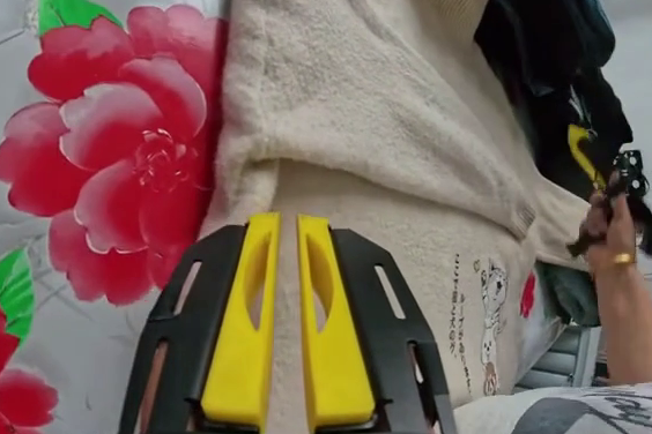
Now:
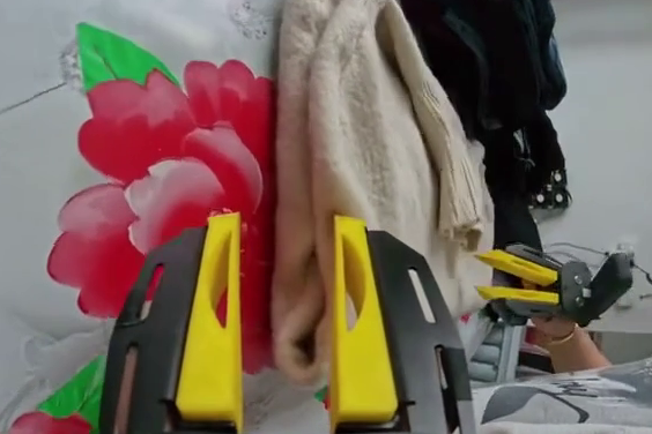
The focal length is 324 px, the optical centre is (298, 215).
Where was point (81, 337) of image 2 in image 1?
[7, 228]
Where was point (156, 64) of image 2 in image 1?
[103, 11]
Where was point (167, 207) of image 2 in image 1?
[98, 123]
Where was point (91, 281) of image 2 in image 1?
[22, 179]
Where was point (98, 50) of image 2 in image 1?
[53, 6]
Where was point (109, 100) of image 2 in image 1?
[56, 41]
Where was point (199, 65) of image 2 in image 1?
[143, 9]
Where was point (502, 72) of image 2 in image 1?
[536, 23]
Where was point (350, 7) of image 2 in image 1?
out of view
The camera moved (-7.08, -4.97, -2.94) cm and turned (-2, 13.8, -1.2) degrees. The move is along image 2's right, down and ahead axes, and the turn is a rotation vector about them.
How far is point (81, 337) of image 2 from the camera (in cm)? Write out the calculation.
Match in image 1: (7, 228)
Lens distortion: too large to triangulate
Depth ~ 10.8 cm
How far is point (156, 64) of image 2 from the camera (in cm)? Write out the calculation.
Match in image 1: (103, 11)
Lens distortion: too large to triangulate
Depth ~ 13.8 cm
